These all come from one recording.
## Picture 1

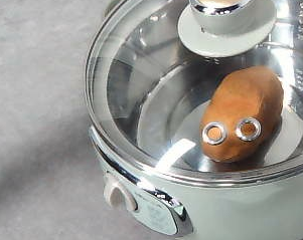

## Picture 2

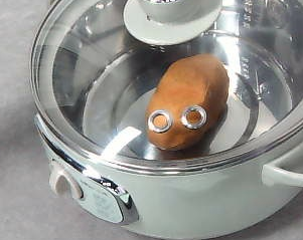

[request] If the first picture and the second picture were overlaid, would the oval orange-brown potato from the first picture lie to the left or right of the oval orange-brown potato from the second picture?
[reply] right
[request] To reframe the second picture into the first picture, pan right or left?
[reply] left
